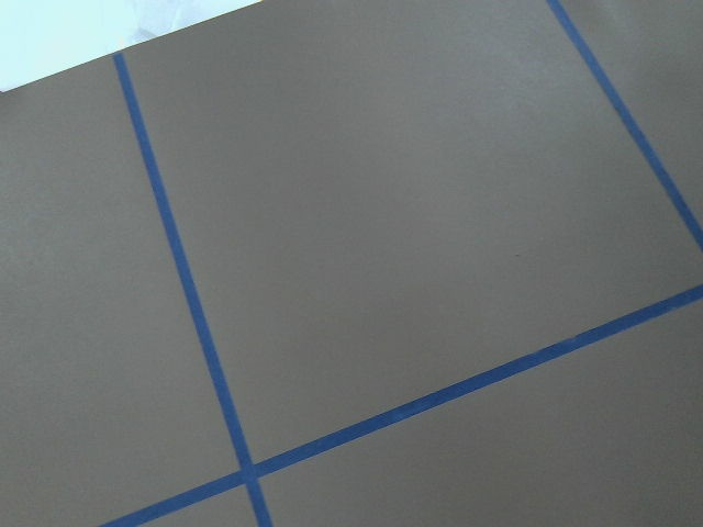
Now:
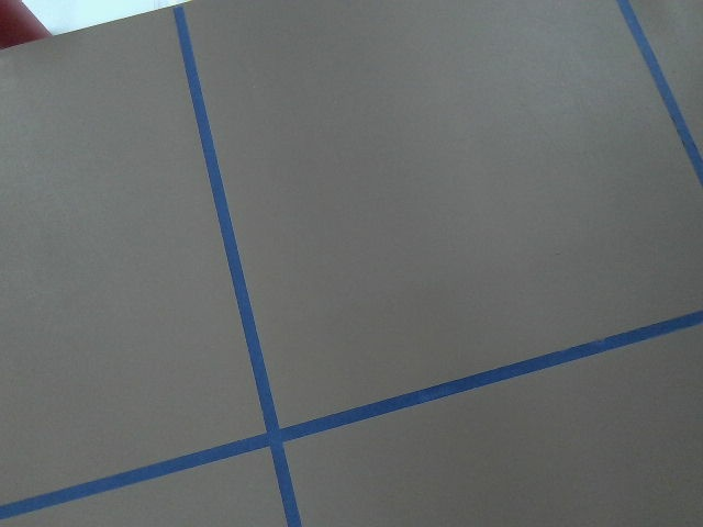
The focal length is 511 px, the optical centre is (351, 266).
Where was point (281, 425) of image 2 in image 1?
[255, 460]
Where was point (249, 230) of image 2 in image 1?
[206, 264]
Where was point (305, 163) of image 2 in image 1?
[256, 191]
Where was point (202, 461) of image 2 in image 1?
[176, 507]
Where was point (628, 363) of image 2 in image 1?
[601, 358]
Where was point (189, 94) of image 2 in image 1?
[135, 136]
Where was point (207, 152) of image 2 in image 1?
[157, 191]
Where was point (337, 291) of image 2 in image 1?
[299, 316]
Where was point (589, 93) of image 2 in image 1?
[530, 94]
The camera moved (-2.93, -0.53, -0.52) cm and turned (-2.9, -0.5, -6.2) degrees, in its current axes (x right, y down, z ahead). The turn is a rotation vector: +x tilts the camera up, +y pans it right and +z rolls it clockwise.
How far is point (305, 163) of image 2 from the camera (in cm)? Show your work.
Same point in image 1: (256, 191)
Lens distortion: small
Without the rotation = (256, 191) rotated by (2.9, 0.5, 6.2) degrees = (270, 155)
Shift in x = 270 − 305 = -35 px
Pixels from centre = 270 − 351 = -81 px
Depth = (focal length × move right − pixels from centre × move ahead) / shift = (511 × (-2.93) − (-81) × (-0.52)) / (-35) = (-1497.23 − 42.12) / (-35) = -1539.35 / (-35) = 44.0 cm
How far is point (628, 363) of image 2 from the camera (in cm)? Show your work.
Same point in image 1: (601, 358)
Lens distortion: small
Without the rotation = (601, 358) rotated by (2.9, 0.5, 6.2) degrees = (594, 358)
Shift in x = 594 − 628 = -34 px
Pixels from centre = 594 − 351 = 243 px
Depth = (focal length × move right − pixels from centre × move ahead) / shift = (511 × (-2.93) − 243 × (-0.52)) / (-34) = (-1497.23 − (-126.36)) / (-34) = -1370.87 / (-34) = 40.3 cm
